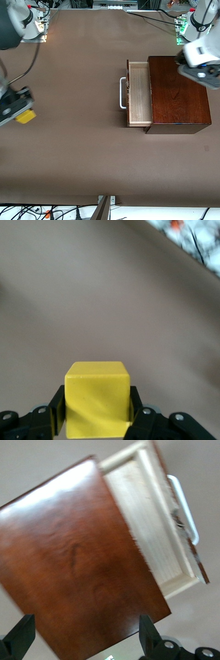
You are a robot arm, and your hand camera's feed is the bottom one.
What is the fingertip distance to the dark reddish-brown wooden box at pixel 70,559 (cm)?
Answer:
17.1
